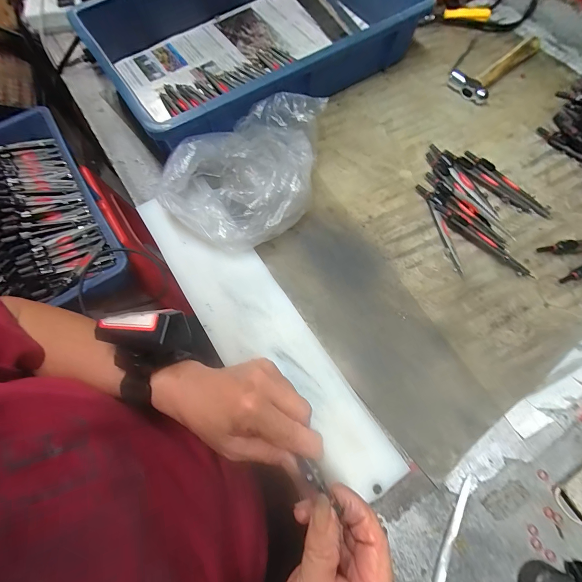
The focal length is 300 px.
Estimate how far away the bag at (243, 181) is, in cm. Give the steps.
Edges: (157, 190), (327, 103)
Real span parallel to the image plane: about 23.3 cm
Apparent span = sqrt((327 - 157)^2 + (190 - 103)^2) = 191 px
Depth = focal length * real span / apparent span = 300 * 23.3 / 191 = 36.6 cm
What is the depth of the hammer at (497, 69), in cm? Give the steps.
Edges: (467, 100), (534, 36)
Real span parallel to the image plane: about 13.9 cm
Apparent span = sqrt((534 - 467)^2 + (100 - 36)^2) = 93 px
Depth = focal length * real span / apparent span = 300 * 13.9 / 93 = 44.8 cm
